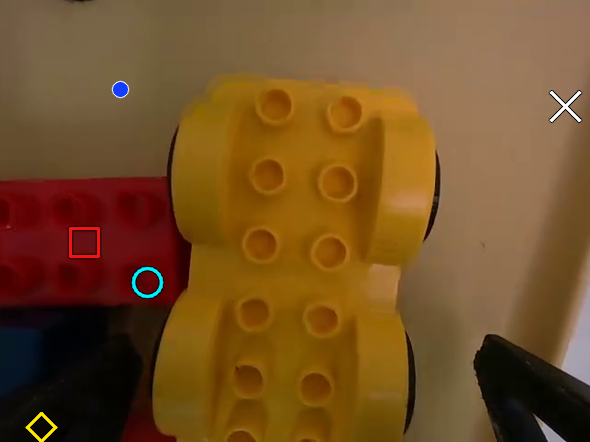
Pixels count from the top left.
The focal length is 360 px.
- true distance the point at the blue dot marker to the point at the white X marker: 12.8 cm.
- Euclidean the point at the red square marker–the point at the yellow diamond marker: 4.0 cm.
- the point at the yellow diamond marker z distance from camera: 6.2 cm.
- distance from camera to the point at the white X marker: 9.9 cm.
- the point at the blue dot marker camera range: 10.6 cm.
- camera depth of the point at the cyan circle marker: 8.7 cm.
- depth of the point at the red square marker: 8.6 cm.
